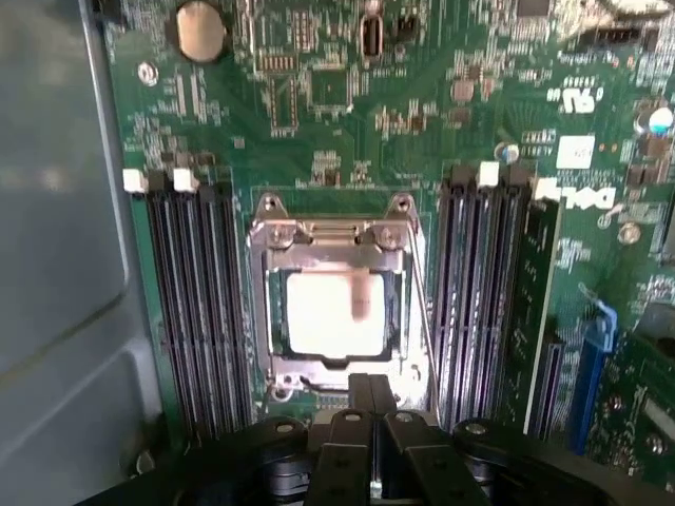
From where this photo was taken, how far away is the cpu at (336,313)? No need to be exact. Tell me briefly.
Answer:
The cpu at (336,313) has a depth from the camera of 18 centimeters.
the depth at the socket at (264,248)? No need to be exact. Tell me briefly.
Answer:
The socket at (264,248) sits 18 centimeters from the camera.
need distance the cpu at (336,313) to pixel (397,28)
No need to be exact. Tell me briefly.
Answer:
The direct distance between the cpu at (336,313) and pixel (397,28) works out to 11 centimeters.
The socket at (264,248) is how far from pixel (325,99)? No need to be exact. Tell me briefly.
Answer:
Straight-line distance, pixel (325,99) to the socket at (264,248): 7 centimeters.
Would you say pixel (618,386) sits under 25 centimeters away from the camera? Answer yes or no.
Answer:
Yes
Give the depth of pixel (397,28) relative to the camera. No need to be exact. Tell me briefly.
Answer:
The distance from the camera to pixel (397,28) is 15 centimeters.
